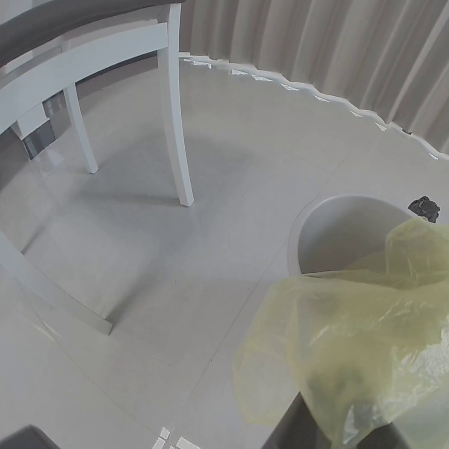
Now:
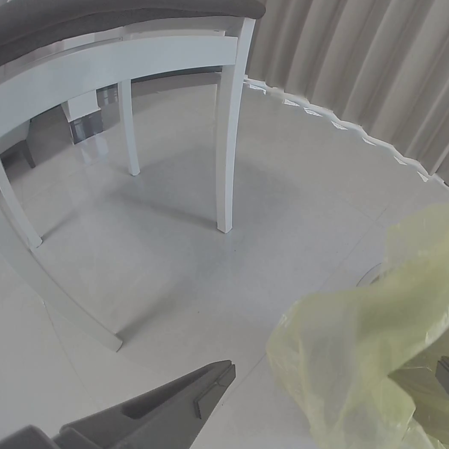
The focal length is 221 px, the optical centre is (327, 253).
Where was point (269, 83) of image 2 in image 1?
[213, 57]
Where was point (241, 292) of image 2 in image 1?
[212, 256]
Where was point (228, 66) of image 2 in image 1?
[162, 52]
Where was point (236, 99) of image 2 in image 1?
[174, 83]
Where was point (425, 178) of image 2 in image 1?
[382, 127]
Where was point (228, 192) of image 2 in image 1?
[184, 167]
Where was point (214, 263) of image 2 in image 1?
[183, 236]
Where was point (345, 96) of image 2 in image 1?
[291, 59]
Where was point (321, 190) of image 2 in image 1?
[276, 152]
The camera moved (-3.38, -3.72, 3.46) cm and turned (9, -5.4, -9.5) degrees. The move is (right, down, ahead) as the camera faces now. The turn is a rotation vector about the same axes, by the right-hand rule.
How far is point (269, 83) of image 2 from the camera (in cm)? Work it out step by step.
Match in image 1: (213, 57)
Lens distortion: too large to triangulate
Estimated depth ~ 131.9 cm
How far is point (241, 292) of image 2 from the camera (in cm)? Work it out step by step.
Match in image 1: (212, 256)
Lens distortion: too large to triangulate
Estimated depth ~ 42.0 cm
